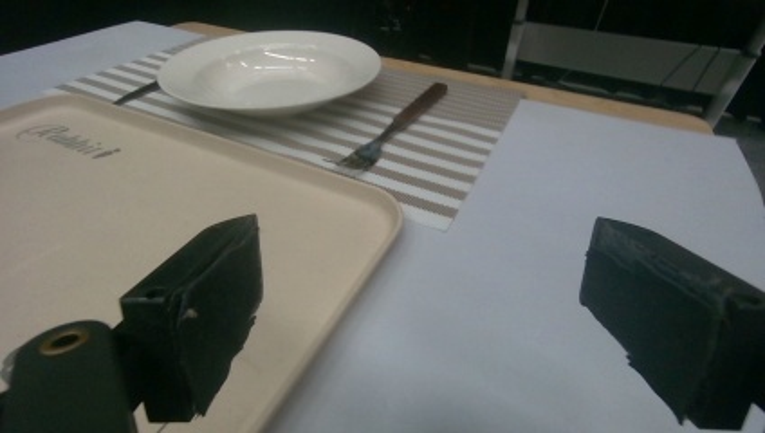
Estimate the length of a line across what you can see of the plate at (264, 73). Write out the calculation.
Physical size ≈ 20.5 cm
Opposite edges: (159, 73), (377, 73)
Apparent size = 377 − 159 = 218 px
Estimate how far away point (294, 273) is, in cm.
22.3
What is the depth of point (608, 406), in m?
0.17
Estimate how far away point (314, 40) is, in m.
0.45
